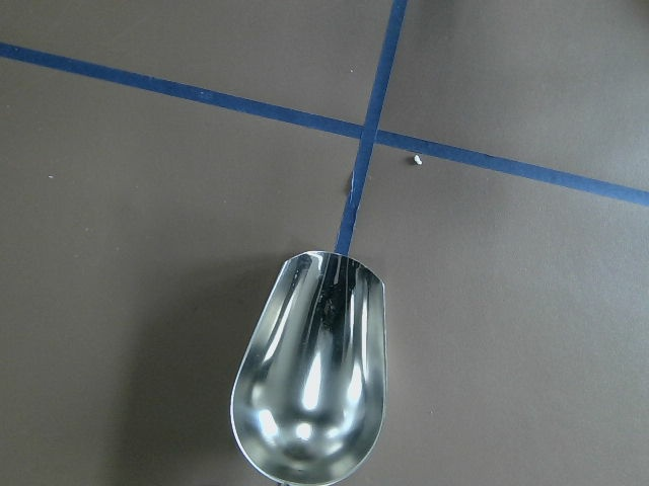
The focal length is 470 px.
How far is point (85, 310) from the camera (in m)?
0.335
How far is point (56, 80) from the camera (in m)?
0.337
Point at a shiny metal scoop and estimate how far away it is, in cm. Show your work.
Location: (307, 407)
Edge pixels: (248, 348), (384, 393)
Size in the image = sqrt((384 - 248)^2 + (393 - 348)^2) = 143 px
Physical size: about 9.6 cm
Depth = focal length * physical size / size in the image = 470 * 9.6 / 143 = 31.6 cm
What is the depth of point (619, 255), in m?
0.343
